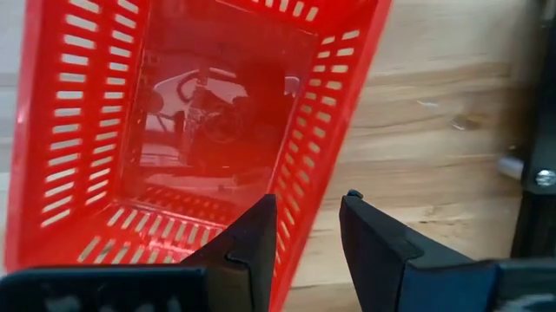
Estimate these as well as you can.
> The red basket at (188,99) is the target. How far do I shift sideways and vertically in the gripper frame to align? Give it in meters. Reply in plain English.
The sideways and vertical offset from the gripper's axis to the red basket at (188,99) is 0.063 meters left and 0.031 meters up.
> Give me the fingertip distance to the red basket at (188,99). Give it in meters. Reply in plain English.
The gap between the jaw tips and the red basket at (188,99) is about 0.093 meters.
